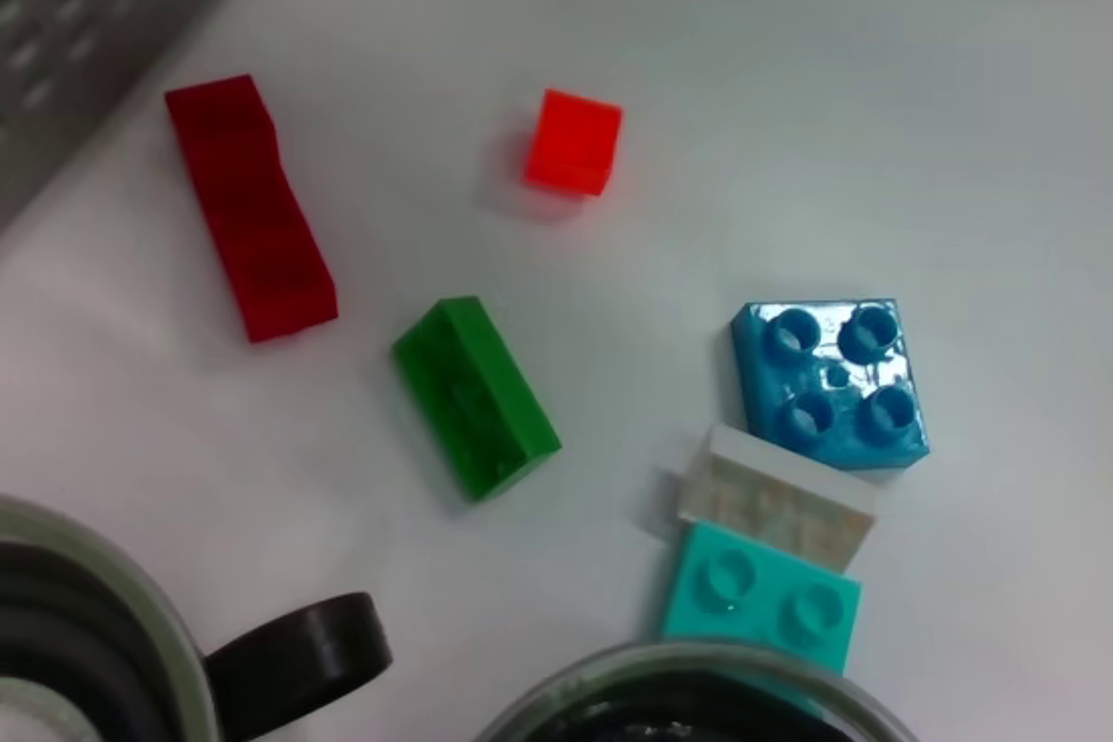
- From the camera, which is not to the left of the other, the red block seen at 271,257 or the blue block seen at 827,378?
A. the red block
B. the blue block
- B.
- Left or right: which direction should I push the blue block seen at 827,378 to widen its gap from the photo's centre line?
A. right
B. left
- A.
